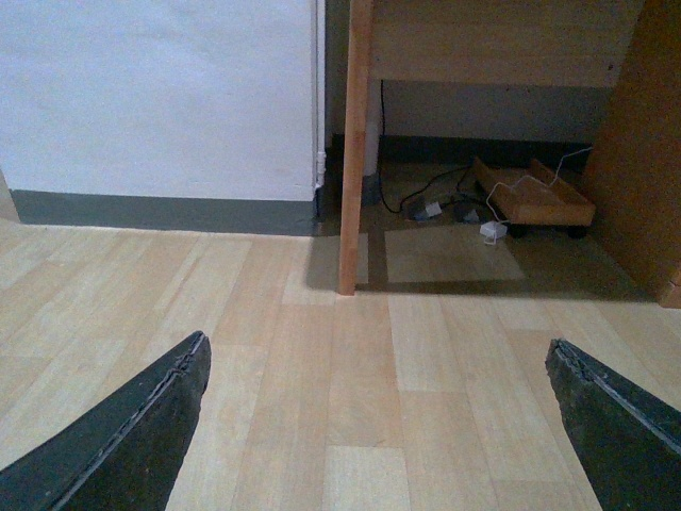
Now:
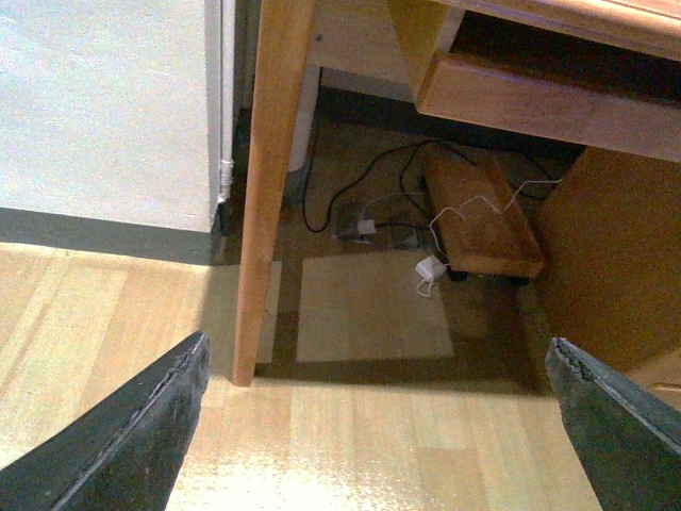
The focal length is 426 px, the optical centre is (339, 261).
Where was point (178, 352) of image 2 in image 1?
on the gripper
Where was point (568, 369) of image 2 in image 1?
on the gripper
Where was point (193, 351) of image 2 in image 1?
on the gripper
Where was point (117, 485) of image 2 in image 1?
on the gripper
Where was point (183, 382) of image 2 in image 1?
on the gripper
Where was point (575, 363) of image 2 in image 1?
on the gripper
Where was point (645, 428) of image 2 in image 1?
on the gripper
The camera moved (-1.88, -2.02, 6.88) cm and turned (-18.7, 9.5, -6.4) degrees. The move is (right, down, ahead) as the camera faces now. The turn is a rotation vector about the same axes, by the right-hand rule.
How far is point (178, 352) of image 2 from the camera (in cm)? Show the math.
In image 1: it moves with the camera, so can't triangulate
Depth by eye: about 8.8 cm
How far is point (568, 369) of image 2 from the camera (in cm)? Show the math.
In image 1: it moves with the camera, so can't triangulate
Depth by eye: about 9.3 cm
